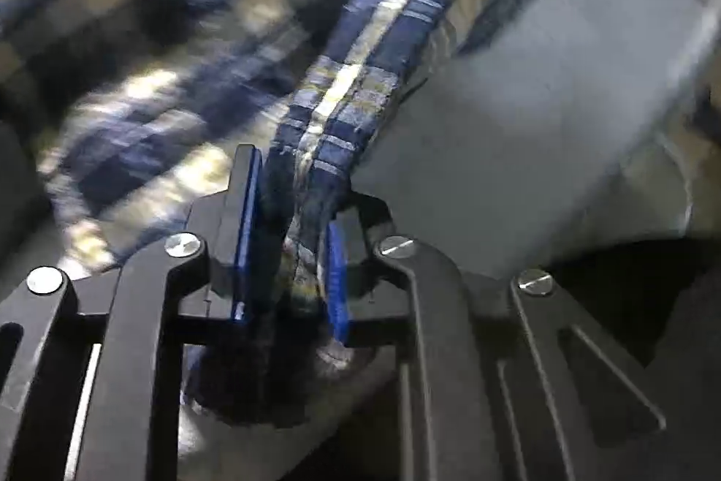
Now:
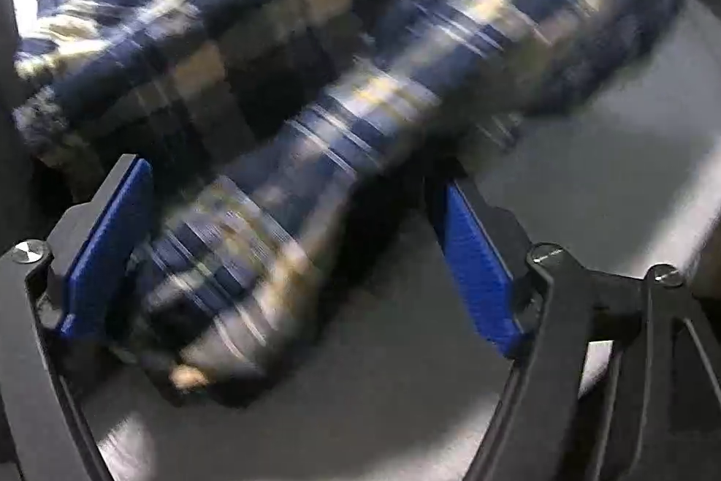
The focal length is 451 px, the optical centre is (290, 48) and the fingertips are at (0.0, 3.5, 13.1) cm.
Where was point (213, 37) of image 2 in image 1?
out of view
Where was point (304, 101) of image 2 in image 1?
[195, 13]
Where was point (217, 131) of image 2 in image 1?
[128, 45]
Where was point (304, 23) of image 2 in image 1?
out of view
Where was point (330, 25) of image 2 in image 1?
out of view
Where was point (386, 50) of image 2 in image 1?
out of view
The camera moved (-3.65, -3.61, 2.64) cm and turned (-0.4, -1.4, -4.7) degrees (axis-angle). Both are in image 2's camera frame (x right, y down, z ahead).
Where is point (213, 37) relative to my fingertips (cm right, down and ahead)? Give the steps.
Same point in image 1: out of view, so can't triangulate
Estimated depth ~ 13.8 cm
Right of the camera = (x - centre x) * depth / focal length = (213 - 290) * 13.8 / 451 = -2.4 cm
Down from the camera = (y - centre y) * depth / focal length = (37 - 48) * 13.8 / 451 = -0.3 cm
Offset = (right, down, depth) - fingertips = (-2.4, -0.3, 13.8) - (0.0, 3.5, 13.1) = (-2.4, -3.8, 0.7) cm
Would the fingertips close on that exact spot? no
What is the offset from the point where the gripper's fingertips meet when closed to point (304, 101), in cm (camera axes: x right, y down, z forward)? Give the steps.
Same point in image 1: (195, 13)
Lens distortion: small
Corrected for the turn = (195, 13) rotated by (0.4, 1.4, 4.7) degrees = (210, 3)
Shift in y = 3 - 101 = -98 px
Pixels from centre = 3 - 48 = -45 px
Depth = (focal length * move down - pixels from centre * move ahead) / shift = (451 * (-3.61) - (-45) * 2.64) / (-98) = (-1628.11 - (-118.8)) / (-98) = -1509.31 / (-98) = 15.4 cm
Right of the camera = (x - centre x) * depth / focal length = (304 - 290) * 15.4 / 451 = 0.5 cm
Down from the camera = (y - centre y) * depth / focal length = (101 - 48) * 15.4 / 451 = 1.8 cm
Offset = (right, down, depth) - fingertips = (0.5, 1.8, 15.4) - (0.0, 3.5, 13.1) = (0.5, -1.7, 2.3) cm
Would the fingertips close on that exact spot? no
